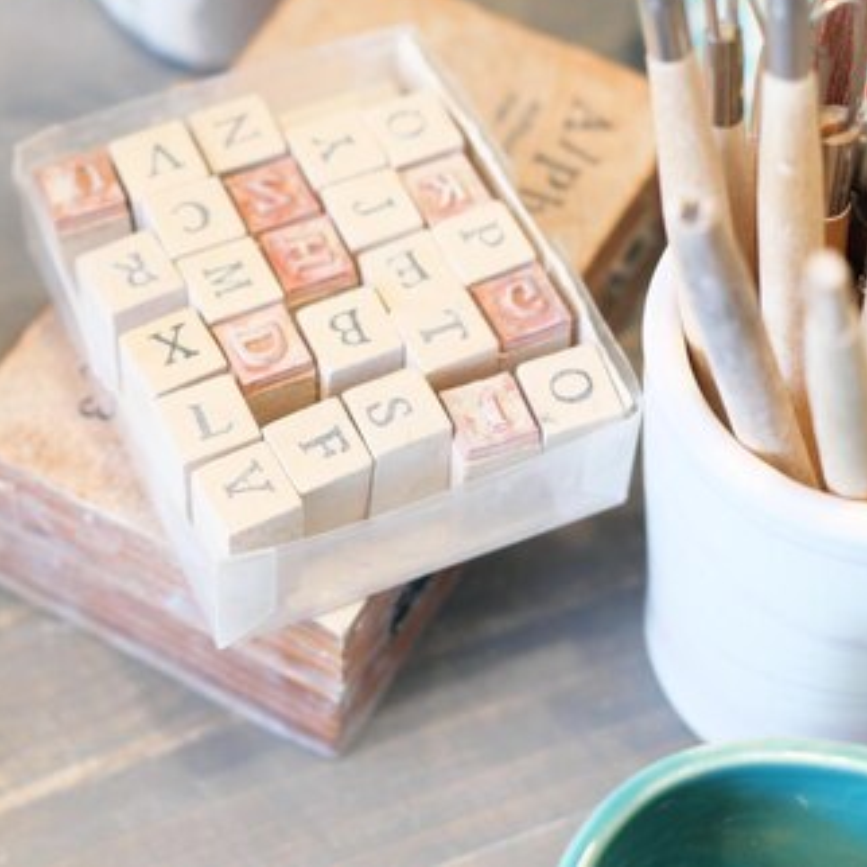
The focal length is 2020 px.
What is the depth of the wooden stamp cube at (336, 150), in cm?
40.7
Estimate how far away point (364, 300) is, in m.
0.377
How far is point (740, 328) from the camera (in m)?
0.301
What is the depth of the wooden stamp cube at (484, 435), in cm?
36.8
